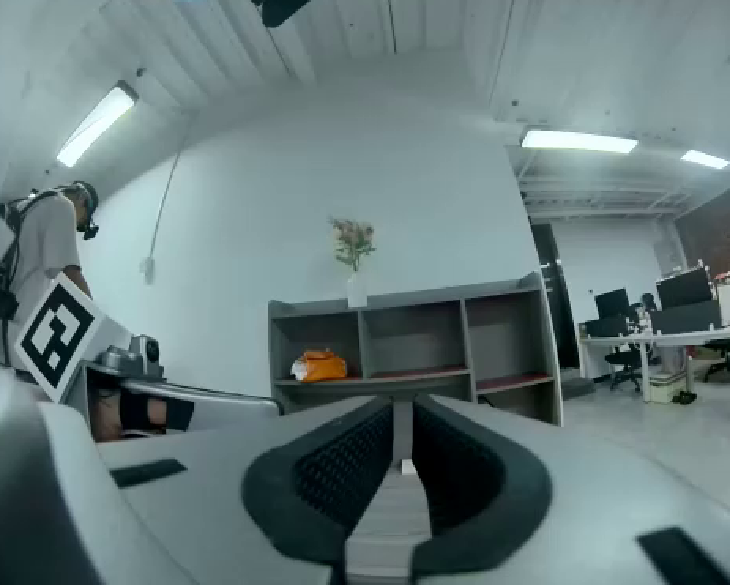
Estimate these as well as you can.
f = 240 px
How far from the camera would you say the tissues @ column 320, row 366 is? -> 28.4 inches
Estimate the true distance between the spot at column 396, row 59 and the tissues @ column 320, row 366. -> 68.7 inches
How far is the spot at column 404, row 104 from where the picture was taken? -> 39.4 inches
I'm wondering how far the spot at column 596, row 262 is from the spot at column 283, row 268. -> 177.7 inches
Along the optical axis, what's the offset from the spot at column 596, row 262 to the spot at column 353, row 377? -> -80.6 inches
